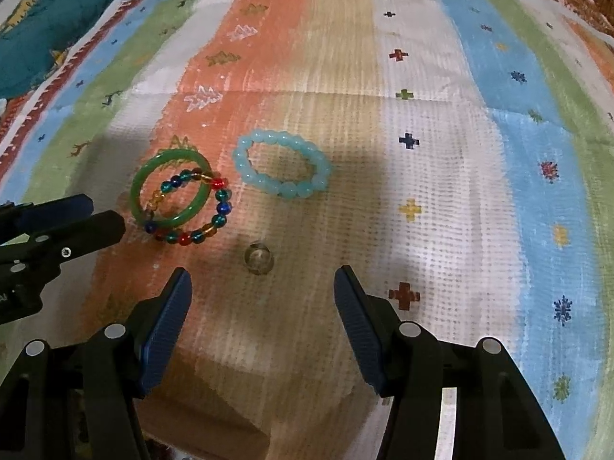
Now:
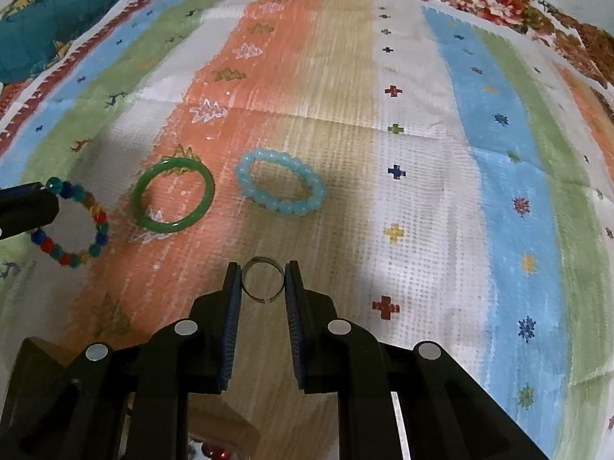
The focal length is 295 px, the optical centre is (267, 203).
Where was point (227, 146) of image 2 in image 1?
[223, 132]
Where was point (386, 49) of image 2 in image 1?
[388, 14]
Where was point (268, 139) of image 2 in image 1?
[266, 119]
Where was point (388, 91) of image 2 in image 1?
[393, 56]
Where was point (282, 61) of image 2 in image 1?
[278, 37]
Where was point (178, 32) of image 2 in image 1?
[171, 23]
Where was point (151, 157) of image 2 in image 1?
[147, 152]
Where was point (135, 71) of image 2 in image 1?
[130, 68]
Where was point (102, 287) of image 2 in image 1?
[105, 291]
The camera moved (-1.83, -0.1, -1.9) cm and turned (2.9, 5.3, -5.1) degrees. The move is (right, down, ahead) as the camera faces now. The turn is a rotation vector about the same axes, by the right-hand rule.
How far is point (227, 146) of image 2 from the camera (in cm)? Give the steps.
In image 1: (223, 132)
Lens distortion: small
With the camera's turn undone = (223, 132) rotated by (-2.9, -5.3, 5.1) degrees = (201, 142)
Shift in x = 201 - 227 = -26 px
Pixels from centre = 201 - 267 = -66 px
Depth = (focal length * move right - pixels from centre * move ahead) / shift = (295 * (-1.83) - (-66) * (-1.9)) / (-26) = (-539.85 - 125.4) / (-26) = -665.25 / (-26) = 25.6 cm
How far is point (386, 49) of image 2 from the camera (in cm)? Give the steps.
In image 1: (388, 14)
Lens distortion: too large to triangulate
Depth by eye ≈ 34.1 cm
